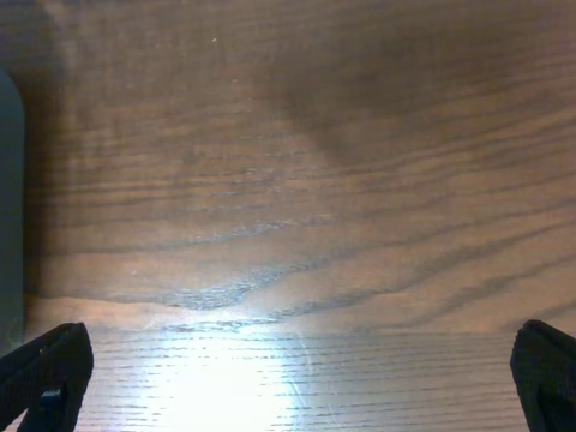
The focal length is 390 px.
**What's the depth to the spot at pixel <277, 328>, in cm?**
about 22 centimeters

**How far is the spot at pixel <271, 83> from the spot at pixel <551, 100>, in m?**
about 0.15 meters

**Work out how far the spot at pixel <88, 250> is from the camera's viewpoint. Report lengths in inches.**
about 9 inches

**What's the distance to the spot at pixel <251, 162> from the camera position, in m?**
about 0.22 meters

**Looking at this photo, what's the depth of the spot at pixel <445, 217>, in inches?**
about 8 inches

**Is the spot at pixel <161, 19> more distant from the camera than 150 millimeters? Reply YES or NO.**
YES

